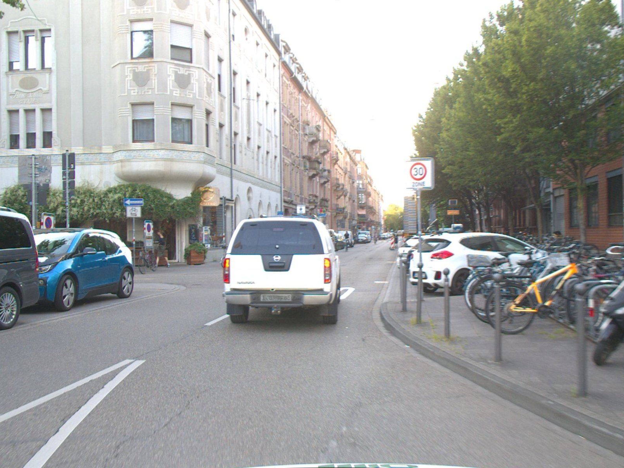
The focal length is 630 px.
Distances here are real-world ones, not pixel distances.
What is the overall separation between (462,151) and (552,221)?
34.5 ft

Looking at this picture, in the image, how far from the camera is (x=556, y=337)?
8.03 metres

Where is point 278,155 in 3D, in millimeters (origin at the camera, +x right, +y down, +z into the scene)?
(-2787, -6176, 51986)

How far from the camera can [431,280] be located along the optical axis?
1507 centimetres

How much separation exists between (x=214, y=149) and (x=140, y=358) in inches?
979

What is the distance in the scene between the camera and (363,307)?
13.2 metres

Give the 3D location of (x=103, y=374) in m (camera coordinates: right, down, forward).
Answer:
(-2.28, 1.46, 6.97)

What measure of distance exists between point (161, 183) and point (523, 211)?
32453 mm

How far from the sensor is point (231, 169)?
3761 cm

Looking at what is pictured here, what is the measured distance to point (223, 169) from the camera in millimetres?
36126

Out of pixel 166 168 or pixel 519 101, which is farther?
pixel 166 168

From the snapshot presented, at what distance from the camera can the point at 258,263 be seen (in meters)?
9.75

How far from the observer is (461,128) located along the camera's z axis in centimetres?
2961

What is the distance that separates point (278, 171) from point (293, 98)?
10652mm

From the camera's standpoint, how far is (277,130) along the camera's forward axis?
52118mm

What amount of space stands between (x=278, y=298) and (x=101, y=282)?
5.77m

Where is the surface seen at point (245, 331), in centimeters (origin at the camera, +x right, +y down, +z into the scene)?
(-106, 148, 1007)

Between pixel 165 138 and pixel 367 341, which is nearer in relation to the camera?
pixel 367 341

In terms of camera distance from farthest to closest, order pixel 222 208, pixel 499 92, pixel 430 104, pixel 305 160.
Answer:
pixel 305 160 > pixel 430 104 > pixel 222 208 > pixel 499 92

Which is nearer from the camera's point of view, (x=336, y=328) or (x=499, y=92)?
(x=336, y=328)

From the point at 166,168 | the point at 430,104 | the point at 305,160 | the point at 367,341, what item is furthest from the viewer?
the point at 305,160

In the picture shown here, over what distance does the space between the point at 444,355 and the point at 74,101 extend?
27.2 metres

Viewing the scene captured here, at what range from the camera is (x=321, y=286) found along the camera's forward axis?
970 centimetres
